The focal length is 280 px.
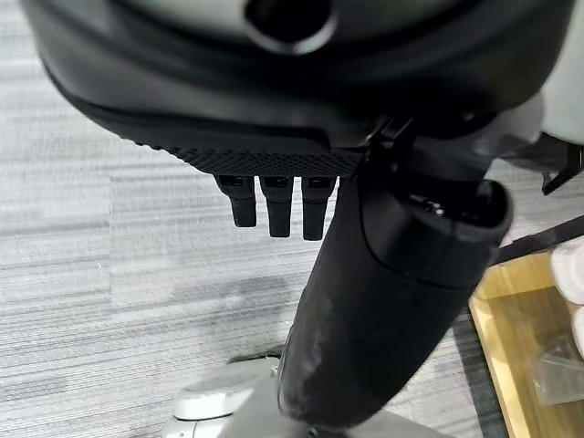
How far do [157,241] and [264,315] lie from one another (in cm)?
25.4

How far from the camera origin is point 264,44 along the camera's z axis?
0.144 feet

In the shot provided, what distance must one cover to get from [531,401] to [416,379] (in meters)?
0.20

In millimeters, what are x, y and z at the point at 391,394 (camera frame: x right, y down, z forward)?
(29, 56, 94)

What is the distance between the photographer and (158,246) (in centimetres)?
54.0

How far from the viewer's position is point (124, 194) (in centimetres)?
55.7

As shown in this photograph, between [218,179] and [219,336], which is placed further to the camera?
[219,336]

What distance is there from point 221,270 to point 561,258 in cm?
54.5

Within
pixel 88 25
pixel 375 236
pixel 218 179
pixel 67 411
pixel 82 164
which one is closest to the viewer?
pixel 88 25

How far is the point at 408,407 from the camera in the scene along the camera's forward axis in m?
0.54

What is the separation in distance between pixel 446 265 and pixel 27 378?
2.231 feet

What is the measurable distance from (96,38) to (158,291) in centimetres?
55.4

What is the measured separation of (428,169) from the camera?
6.3 centimetres

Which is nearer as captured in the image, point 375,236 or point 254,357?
point 375,236

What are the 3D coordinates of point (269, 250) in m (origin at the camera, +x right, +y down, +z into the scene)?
(-0.074, 0.044, 0.573)

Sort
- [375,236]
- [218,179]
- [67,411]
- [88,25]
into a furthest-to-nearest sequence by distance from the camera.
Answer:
[67,411] → [218,179] → [375,236] → [88,25]

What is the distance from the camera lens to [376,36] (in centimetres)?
4.3

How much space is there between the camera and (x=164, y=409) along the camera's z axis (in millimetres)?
475

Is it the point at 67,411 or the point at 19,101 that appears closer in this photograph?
the point at 67,411

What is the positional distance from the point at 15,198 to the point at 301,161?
0.71 meters

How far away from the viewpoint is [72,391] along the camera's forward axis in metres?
0.46

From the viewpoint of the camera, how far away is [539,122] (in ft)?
0.20

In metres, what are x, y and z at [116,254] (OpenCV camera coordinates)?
(-0.357, 0.048, 0.525)
